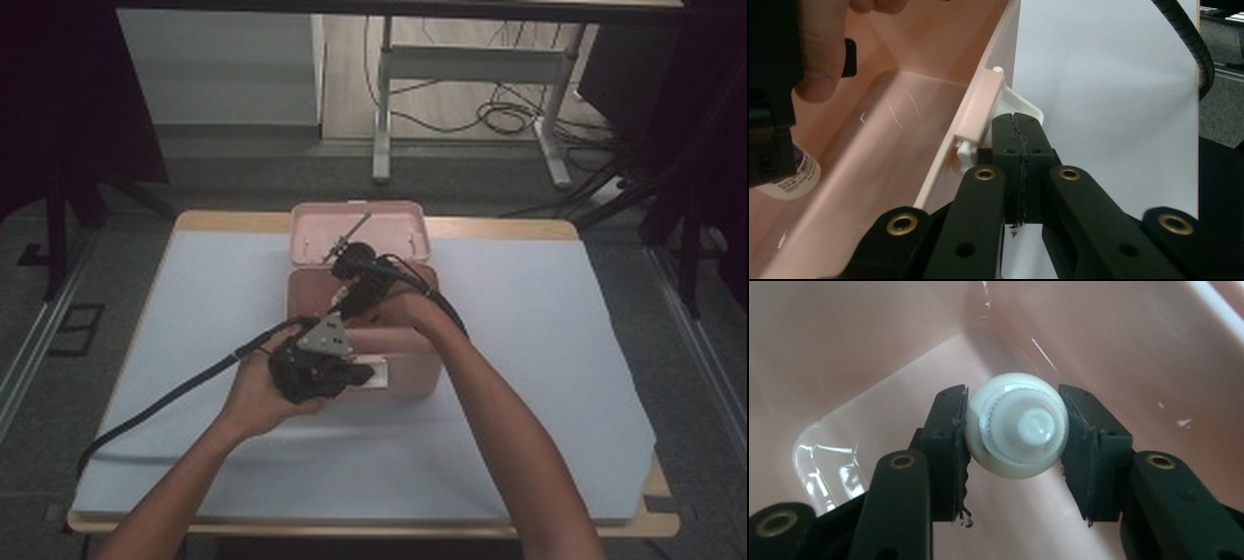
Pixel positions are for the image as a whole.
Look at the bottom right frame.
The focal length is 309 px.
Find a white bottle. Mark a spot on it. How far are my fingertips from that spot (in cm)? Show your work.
Where the fingertips would meet: pixel (1009, 410), depth ~ 11.2 cm
White bottle: pixel (1016, 427), depth ~ 8.1 cm
Ahead = object depth - fingertip depth = 8.1 - 11.2 = -3.1 cm
Right of the fingertips ~ -0.1 cm
Down from the fingertips ~ 0.3 cm
Straight-line distance = sqrt(ahead**2 + right**2 + down**2) = sqrt((-3.1)**2 + (-0.1)**2 + 0.3**2) = 3.1 cm
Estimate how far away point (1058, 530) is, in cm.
16.5
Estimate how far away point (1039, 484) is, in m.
0.170
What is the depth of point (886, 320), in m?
0.137
